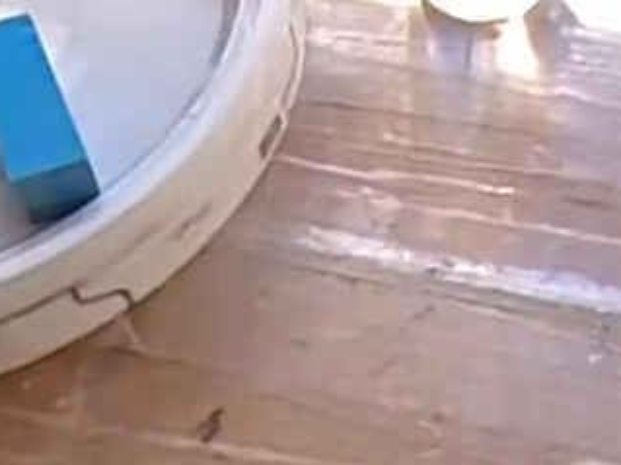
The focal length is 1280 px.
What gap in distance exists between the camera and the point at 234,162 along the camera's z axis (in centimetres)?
43.2

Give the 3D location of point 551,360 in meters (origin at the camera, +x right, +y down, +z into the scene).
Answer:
(0.075, 0.040, 0.396)

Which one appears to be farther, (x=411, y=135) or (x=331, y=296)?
(x=411, y=135)

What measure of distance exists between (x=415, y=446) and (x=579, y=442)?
49 millimetres

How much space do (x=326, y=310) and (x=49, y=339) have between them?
0.282ft

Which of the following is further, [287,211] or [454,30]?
[454,30]

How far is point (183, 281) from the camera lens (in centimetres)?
42.2

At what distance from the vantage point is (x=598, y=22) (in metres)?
0.484

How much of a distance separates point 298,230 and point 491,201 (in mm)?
67

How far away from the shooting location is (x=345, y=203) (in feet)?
1.436

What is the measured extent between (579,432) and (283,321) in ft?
0.323

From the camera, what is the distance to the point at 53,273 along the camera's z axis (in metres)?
0.393

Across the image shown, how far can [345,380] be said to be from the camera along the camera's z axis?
0.396 metres

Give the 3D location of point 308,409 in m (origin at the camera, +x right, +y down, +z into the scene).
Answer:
(0.000, 0.053, 0.390)

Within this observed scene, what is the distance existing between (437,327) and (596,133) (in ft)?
0.339

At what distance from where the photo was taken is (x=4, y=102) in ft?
1.349

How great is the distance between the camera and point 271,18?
0.448 meters

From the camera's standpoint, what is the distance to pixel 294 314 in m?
0.411

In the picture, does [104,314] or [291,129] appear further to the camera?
[291,129]

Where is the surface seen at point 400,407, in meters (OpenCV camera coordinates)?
(0.027, 0.053, 0.390)

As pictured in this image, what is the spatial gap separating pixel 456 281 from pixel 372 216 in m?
0.038
